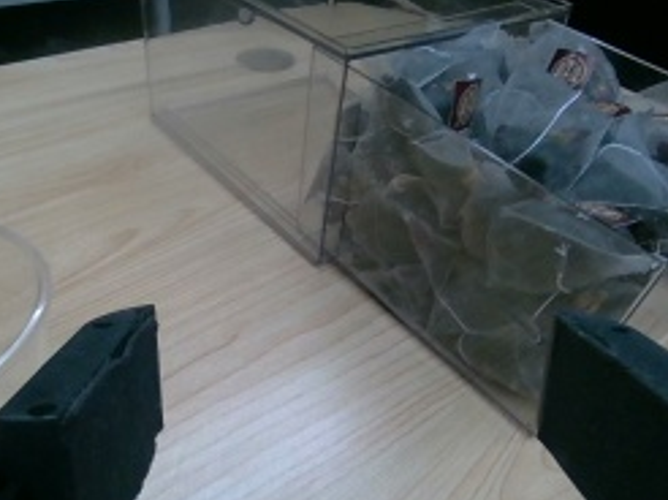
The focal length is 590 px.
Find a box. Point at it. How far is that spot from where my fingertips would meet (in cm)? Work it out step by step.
Where the fingertips would meet: at (343, 352), depth ≈ 11.4 cm
Box: at (473, 156), depth ≈ 21.2 cm
Forward = object depth - fingertip depth = 21.2 - 11.4 = 9.8 cm
Right of the fingertips ≈ 5.5 cm
Down from the fingertips ≈ -6.4 cm
Total distance = √(forward² + right² + down²) = √(9.8² + 5.5² + (-6.4)²) = 12.9 cm
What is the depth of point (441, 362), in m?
0.269
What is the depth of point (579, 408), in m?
0.089
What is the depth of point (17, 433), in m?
0.067
